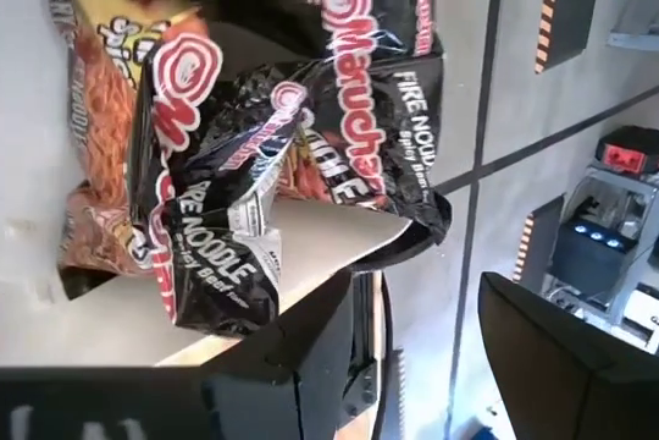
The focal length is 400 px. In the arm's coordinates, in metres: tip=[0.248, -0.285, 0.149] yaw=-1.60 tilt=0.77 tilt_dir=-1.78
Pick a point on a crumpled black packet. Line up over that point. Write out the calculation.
Crumpled black packet: pixel (280, 160)
Spot straight below the gripper: (276, 204)
Gap right in the picture ≈ 0.000 m
Gap up in the picture ≈ 0.019 m
Picture right, in the arm's axes = (cos(yaw), sin(yaw)) = (cos(-1.60), sin(-1.60)) = (-0.029, -1.000)
Picture up, in the arm's axes = (-sin(yaw), cos(yaw)) = (1.000, -0.029)
Move = gap right · picture right + gap up · picture up = 0.000 · (-0.029, -1.000) + 0.019 · (1.000, -0.029) = (0.019, -0.001) m
Goal = tip + move = (0.248, -0.285) + (0.019, -0.001) = (0.267, -0.286) m
Distance to move = √(0.019² + (-0.001)²) = 0.019 m
Lined up to begin with (within 0.02 m)? 0.019 < 0.02, so yes
